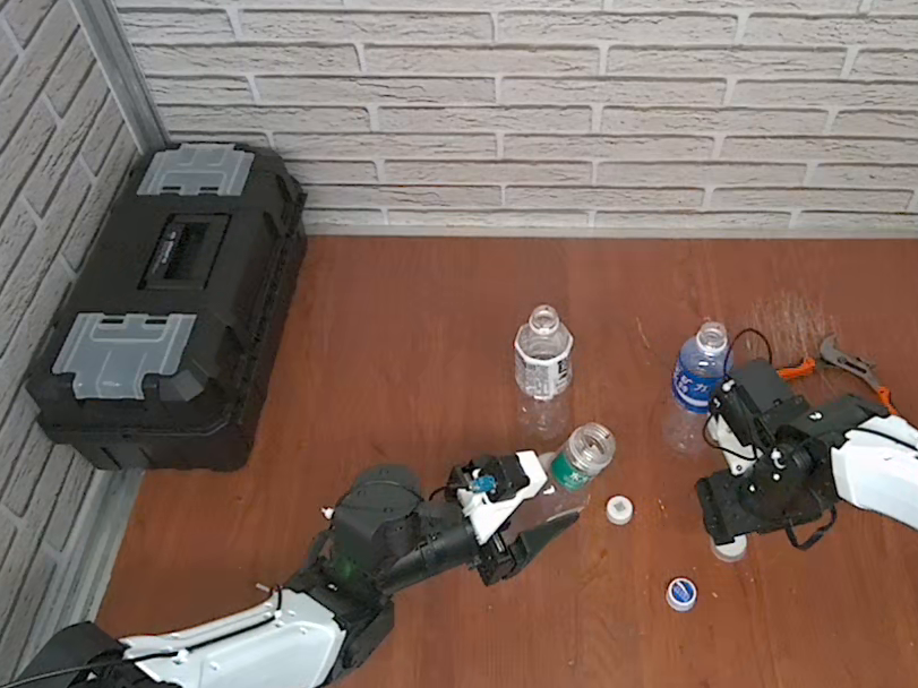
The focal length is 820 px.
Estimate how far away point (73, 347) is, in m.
0.869
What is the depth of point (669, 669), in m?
0.846
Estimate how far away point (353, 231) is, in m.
1.255
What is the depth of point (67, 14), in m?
0.952
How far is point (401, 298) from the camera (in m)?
1.153
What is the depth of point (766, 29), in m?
1.005
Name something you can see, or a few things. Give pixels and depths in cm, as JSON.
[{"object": "black plastic toolbox", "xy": [161, 350], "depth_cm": 86.9}]
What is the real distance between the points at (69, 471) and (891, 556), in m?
0.955
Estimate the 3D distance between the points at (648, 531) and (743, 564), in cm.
11.0
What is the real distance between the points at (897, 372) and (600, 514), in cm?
44.6
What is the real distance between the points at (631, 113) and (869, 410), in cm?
60.3
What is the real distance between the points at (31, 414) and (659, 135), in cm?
83.5
